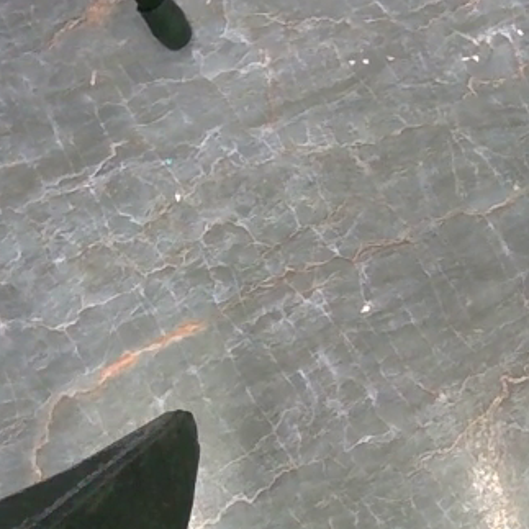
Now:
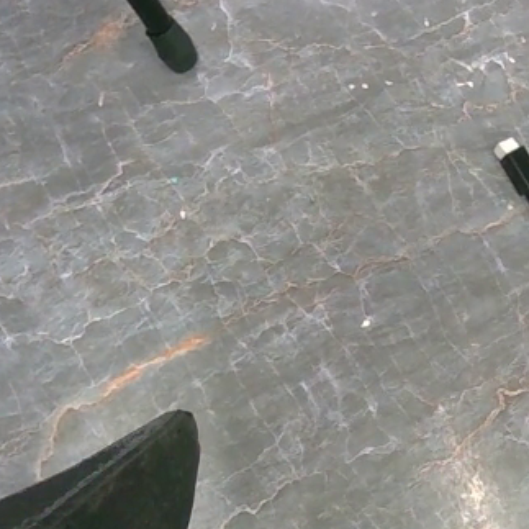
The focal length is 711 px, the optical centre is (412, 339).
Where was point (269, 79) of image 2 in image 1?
[266, 55]
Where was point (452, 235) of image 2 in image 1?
[456, 216]
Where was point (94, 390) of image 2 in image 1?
[88, 377]
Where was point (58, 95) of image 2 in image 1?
[49, 74]
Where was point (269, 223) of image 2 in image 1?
[266, 205]
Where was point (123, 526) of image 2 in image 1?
on the gripper
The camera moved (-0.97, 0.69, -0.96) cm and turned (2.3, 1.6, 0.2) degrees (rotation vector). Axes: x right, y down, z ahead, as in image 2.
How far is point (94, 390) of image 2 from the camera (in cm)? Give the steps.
Same point in image 1: (88, 377)
Lens distortion: small
Without the rotation = (88, 377) rotated by (-2.3, -1.6, -0.2) degrees = (63, 408)
Disparity in x = 63 - 94 = -31 px
Pixels from centre = 63 - 412 = -349 px
Depth = (focal length * move right - pixels from centre * move ahead) / disparity = (711 * (-0.97) - (-349) * (-0.96)) / (-31) = (-689.67 - 335.04) / (-31) = -1024.71 / (-31) = 33.1 cm
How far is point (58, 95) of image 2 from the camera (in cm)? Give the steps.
Same point in image 1: (49, 74)
Lens distortion: small
Without the rotation = (49, 74) rotated by (-2.3, -1.6, -0.2) degrees = (28, 104)
Disparity in x = 28 - 58 = -30 px
Pixels from centre = 28 - 412 = -384 px
Depth = (focal length * move right - pixels from centre * move ahead) / disparity = (711 * (-0.97) - (-384) * (-0.96)) / (-30) = (-689.67 - 368.64) / (-30) = -1058.31 / (-30) = 35.3 cm
